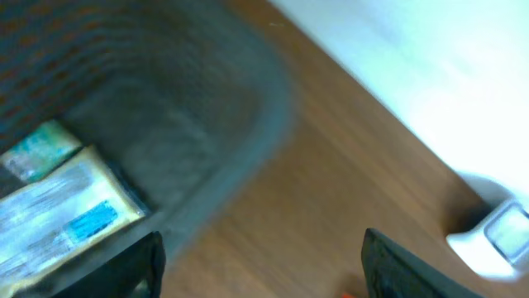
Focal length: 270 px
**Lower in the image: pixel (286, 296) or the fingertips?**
Pixel (286, 296)

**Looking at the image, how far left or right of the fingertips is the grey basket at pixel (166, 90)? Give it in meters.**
0.156 meters left

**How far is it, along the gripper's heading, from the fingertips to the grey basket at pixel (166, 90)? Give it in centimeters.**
Around 35.1 centimeters

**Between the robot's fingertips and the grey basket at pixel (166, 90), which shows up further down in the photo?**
The robot's fingertips

